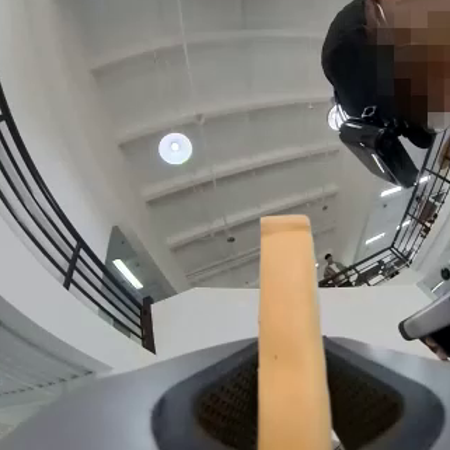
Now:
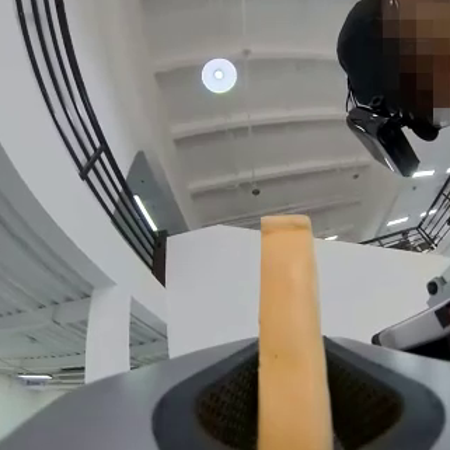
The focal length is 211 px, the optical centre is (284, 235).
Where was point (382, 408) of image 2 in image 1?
on the gripper
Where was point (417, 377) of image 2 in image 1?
on the gripper
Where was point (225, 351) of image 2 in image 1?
on the gripper
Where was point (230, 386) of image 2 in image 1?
on the gripper
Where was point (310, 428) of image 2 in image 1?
on the gripper
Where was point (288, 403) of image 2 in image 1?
on the gripper
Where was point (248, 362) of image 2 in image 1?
on the gripper
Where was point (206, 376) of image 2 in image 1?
on the gripper
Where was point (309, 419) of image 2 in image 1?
on the gripper
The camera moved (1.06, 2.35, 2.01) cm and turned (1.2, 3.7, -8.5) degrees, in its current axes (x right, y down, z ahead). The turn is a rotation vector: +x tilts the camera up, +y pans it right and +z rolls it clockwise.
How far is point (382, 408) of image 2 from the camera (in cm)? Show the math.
In image 1: it moves with the camera, so can't triangulate
Depth by eye ≈ 5.8 cm
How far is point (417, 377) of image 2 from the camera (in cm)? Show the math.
In image 1: it moves with the camera, so can't triangulate
Depth by eye ≈ 6.0 cm
